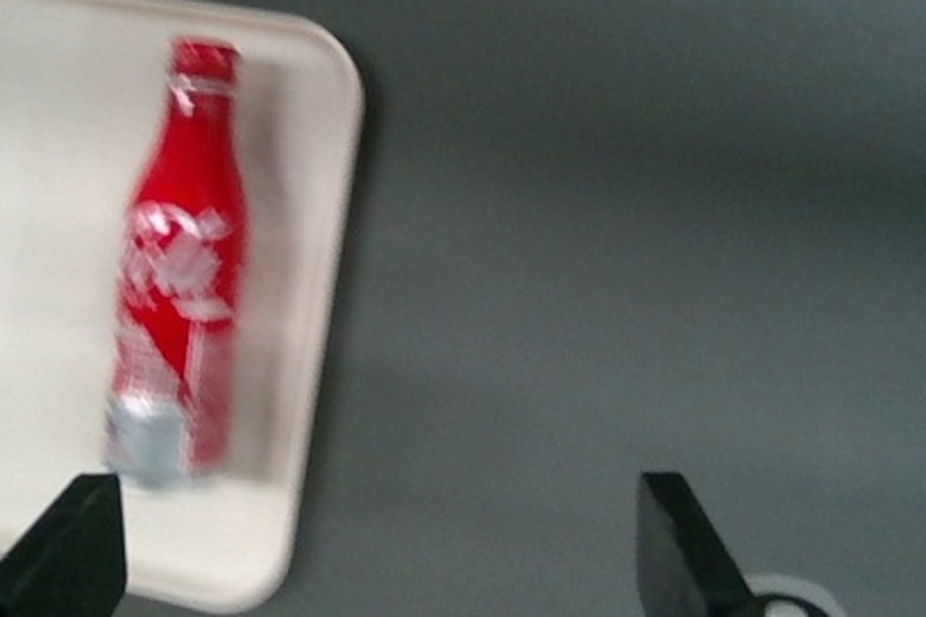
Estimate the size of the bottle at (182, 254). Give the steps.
Actual size ≈ 18.7 cm
Edge pixels: (162, 487), (202, 40)
Apparent size = sqrt((202 - 162)^2 + (487 - 40)^2) = 449 px
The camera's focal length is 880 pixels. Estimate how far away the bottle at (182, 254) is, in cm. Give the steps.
Depth = focal length * actual size / apparent size = 880 * 18.7 / 449 = 36.7 cm
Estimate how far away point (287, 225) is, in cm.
39.9
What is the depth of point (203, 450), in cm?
36.6
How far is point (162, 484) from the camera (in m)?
0.361
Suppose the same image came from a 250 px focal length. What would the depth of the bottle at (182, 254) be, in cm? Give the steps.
Depth = focal length * actual size / apparent size = 250 * 18.7 / 449 = 10.4 cm
